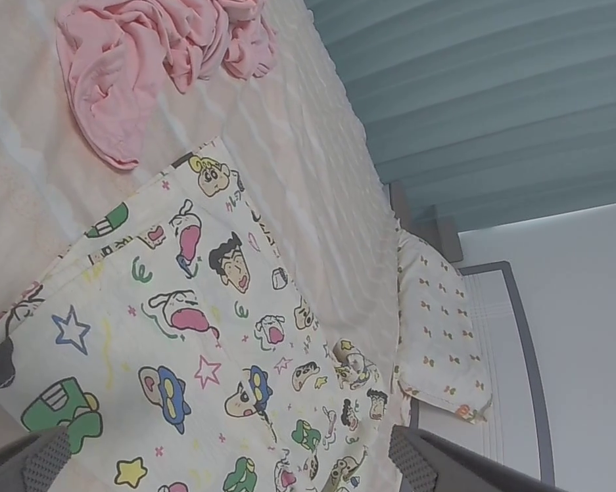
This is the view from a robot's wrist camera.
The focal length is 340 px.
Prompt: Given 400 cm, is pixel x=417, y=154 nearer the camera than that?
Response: Yes.

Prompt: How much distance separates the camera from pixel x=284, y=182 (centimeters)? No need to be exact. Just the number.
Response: 48

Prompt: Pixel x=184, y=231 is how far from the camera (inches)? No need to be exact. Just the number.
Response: 10

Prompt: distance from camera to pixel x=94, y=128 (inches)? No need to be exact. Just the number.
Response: 8

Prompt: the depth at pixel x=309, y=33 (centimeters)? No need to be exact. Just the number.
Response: 91

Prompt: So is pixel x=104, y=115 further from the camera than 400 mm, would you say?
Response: No.

